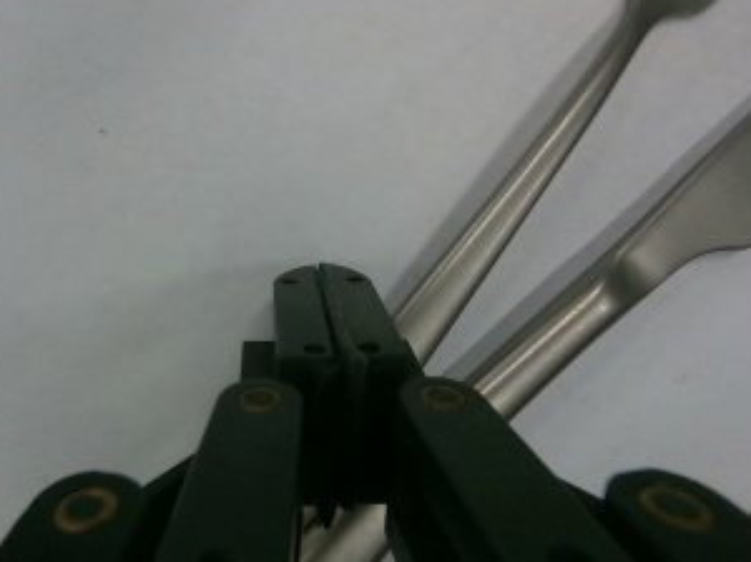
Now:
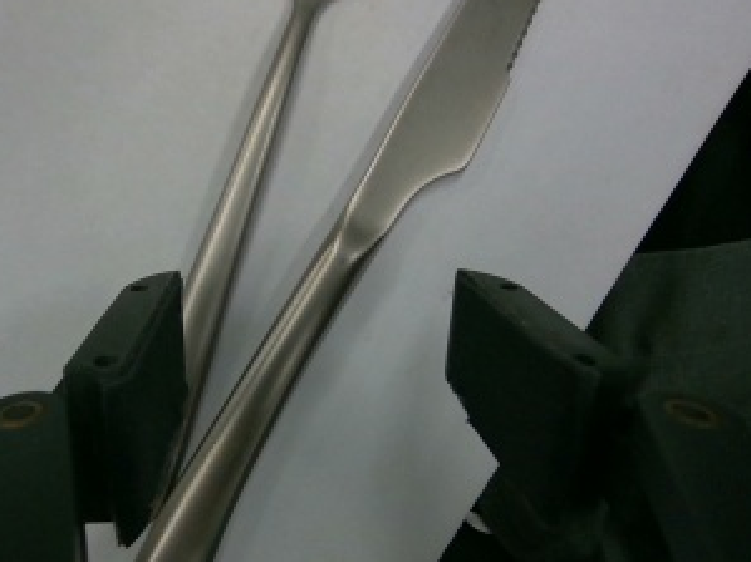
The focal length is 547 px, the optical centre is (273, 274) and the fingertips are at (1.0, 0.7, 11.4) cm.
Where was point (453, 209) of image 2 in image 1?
[717, 285]
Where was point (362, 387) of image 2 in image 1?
[560, 452]
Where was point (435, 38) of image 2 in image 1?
out of view
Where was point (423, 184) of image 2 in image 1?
[702, 250]
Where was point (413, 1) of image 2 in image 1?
out of view
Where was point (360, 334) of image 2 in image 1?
[578, 392]
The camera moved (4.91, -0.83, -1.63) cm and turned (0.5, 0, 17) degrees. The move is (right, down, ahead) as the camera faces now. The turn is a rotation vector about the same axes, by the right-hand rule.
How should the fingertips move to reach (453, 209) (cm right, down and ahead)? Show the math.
In image 1: (717, 285)
Lens distortion: small
With the camera's turn undone = (717, 285) rotated by (-0.5, 0, -17) degrees = (701, 160)
Parallax in x = 701 − 453 = 248 px
Pixels from centre = 701 − 273 = 428 px
Depth = (focal length × move right − pixels from centre × move ahead) ÷ parallax = (547 × 4.91 − 428 × (-1.63)) ÷ 248 = (2685.77 − (-697.64)) ÷ 248 = 3383.41 ÷ 248 = 13.6 cm
Right of the camera = (x − centre x) × depth ÷ focal length = (453 − 273) × 13.6 ÷ 547 = 4.5 cm
Down from the camera = (y − centre y) × depth ÷ focal length = (209 − 274) × 13.6 ÷ 547 = -1.6 cm
Offset = (right, down, depth) − fingertips = (4.5, -1.6, 13.6) − (1.0, 0.7, 11.4) = (3.5, -2.3, 2.2) cm
Is that point where the fingertips would close? no
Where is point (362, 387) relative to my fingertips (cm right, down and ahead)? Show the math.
In image 1: (560, 452)
Lens distortion: small
With the camera's turn undone = (560, 452) rotated by (-0.5, 0, -17) degrees = (601, 365)
Parallax in x = 601 − 362 = 239 px
Pixels from centre = 601 − 273 = 328 px
Depth = (focal length × move right − pixels from centre × move ahead) ÷ parallax = (547 × 4.91 − 328 × (-1.63)) ÷ 239 = (2685.77 − (-534.64)) ÷ 239 = 3220.41 ÷ 239 = 13.5 cm
Right of the camera = (x − centre x) × depth ÷ focal length = (362 − 273) × 13.5 ÷ 547 = 2.2 cm
Down from the camera = (y − centre y) × depth ÷ focal length = (387 − 274) × 13.5 ÷ 547 = 2.8 cm
Offset = (right, down, depth) − fingertips = (2.2, 2.8, 13.5) − (1.0, 0.7, 11.4) = (1.2, 2.1, 2.1) cm
Is that point where the fingertips would close? no
